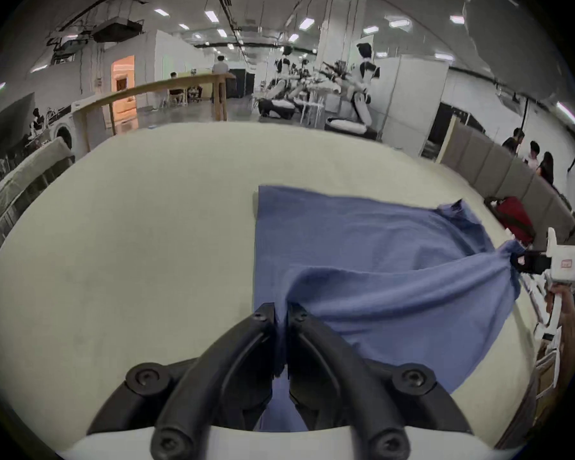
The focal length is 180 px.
Point column 230, row 310 or point column 254, row 215, farther from camera? Answer in a sentence.
That's point column 254, row 215.
what is distance of point column 253, row 145 to the camera
Tell me briefly.
0.46m, roughly.
Estimate the distance that separates point column 254, row 215 and point column 230, row 310. Answer in a sentence.
My estimate is 0.13m.
Say the depth of point column 269, row 285. Tell me briefly.
About 0.17m.
Tell me the distance from the viewpoint to point column 419, row 342. Answer in a sentence.
It's about 0.13m away.
Guess how far point column 359, row 292 is from the lens. Answer in a sentence.
That's 0.16m.
how far point column 253, row 145 from point column 419, row 342
Answer in a sentence.
That's roughly 0.53m.
Please give distance of point column 303, row 258 from point column 269, row 285. Tell me briefly.
Approximately 0.05m.
